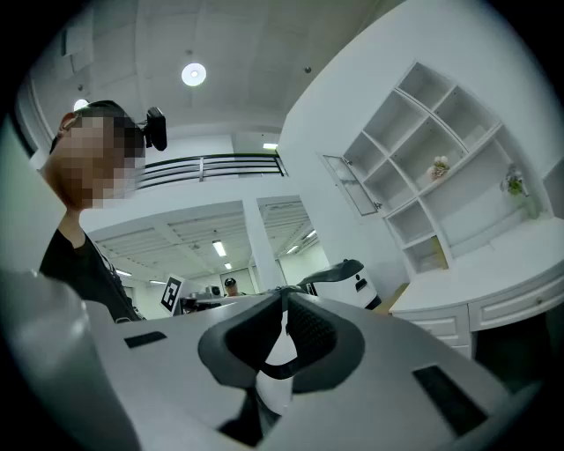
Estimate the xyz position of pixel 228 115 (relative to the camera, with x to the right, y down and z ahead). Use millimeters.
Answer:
(-1530, -3046, 2912)

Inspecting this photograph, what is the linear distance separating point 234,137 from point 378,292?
15.370 feet

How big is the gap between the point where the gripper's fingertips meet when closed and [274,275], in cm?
170.0

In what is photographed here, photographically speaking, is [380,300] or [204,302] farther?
[380,300]

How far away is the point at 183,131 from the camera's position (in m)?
2.665

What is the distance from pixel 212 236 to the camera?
10.329ft

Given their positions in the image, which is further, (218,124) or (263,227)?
(218,124)

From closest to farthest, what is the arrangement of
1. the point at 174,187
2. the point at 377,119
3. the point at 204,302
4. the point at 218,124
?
the point at 204,302 < the point at 377,119 < the point at 174,187 < the point at 218,124

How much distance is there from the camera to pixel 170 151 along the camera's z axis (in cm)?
250.0

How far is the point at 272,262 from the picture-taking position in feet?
5.719

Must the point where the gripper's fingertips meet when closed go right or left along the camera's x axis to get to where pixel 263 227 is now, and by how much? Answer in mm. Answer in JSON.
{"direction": "left", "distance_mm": 282}

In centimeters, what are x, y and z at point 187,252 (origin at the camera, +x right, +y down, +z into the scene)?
(-271.2, 75.5, 322.0)

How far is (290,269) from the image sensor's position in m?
5.777

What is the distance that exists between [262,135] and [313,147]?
276.5 cm

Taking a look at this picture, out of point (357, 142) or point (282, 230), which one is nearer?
point (357, 142)

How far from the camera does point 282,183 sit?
2.378m

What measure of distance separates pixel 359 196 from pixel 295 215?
262.8 centimetres

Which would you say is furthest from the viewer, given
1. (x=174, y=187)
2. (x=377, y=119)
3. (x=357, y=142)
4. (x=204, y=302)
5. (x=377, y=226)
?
(x=174, y=187)

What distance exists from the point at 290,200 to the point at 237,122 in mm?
2891

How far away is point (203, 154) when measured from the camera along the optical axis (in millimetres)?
2771

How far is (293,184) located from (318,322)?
8.330ft

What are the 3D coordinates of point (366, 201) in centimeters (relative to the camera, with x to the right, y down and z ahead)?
(59.1, -17.5, 86.0)

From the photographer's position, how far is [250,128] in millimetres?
3361

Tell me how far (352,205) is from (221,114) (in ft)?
13.602

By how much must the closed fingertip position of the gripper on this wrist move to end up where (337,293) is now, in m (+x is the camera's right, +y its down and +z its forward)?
(0.441, 0.497, 0.852)

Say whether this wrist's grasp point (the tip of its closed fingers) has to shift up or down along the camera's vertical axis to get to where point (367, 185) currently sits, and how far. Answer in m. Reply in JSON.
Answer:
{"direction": "up", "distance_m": 0.386}

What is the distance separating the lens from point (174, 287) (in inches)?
6.73
